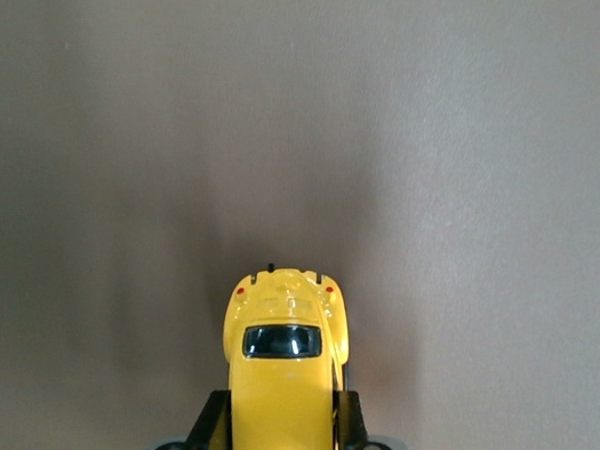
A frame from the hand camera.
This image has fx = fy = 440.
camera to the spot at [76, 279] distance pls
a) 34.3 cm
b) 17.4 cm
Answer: b) 17.4 cm
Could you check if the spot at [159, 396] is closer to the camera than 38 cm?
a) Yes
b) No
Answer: a) Yes
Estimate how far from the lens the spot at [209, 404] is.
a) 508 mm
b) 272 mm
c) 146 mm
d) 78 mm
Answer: c) 146 mm
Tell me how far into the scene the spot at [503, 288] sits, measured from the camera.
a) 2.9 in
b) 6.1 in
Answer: b) 6.1 in
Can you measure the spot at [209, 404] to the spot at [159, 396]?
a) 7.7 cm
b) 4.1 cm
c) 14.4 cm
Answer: b) 4.1 cm
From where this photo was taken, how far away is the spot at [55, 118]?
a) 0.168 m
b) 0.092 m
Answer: a) 0.168 m
